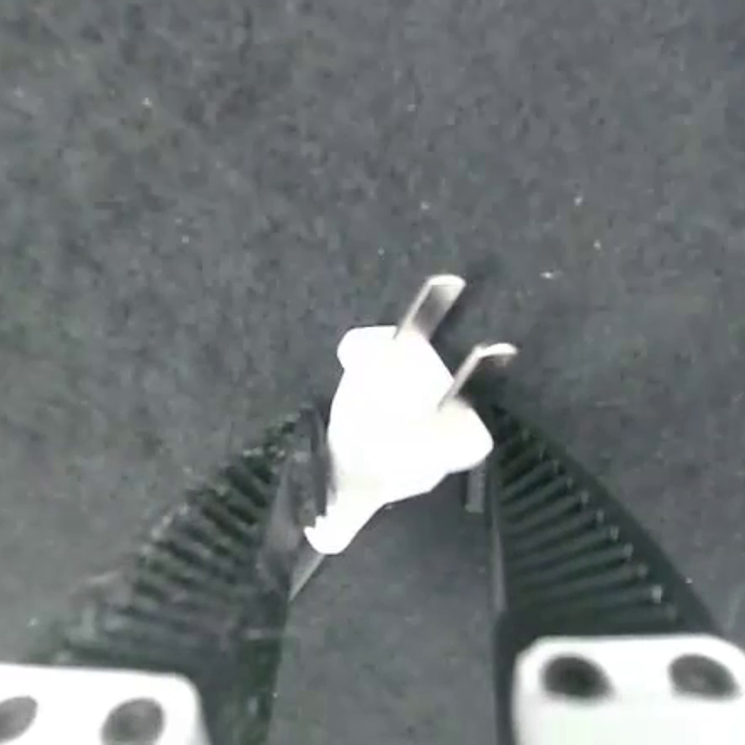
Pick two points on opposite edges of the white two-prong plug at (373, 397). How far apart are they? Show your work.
Actual span ≈ 2.6 cm
Edges: (339, 345), (434, 487)
Span in the image = sqrt((434 - 339)^2 + (487 - 345)^2) = 171 px
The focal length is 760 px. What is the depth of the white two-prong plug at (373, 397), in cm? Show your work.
Distance = focal length * actual span / span in the image = 760 * 2.6 / 171 = 11.6 cm
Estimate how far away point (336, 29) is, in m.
0.097
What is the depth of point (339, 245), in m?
0.109
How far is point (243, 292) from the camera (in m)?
0.112
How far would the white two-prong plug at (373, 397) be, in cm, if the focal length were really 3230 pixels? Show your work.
Distance = focal length * actual span / span in the image = 3230 * 2.6 / 171 = 49.1 cm
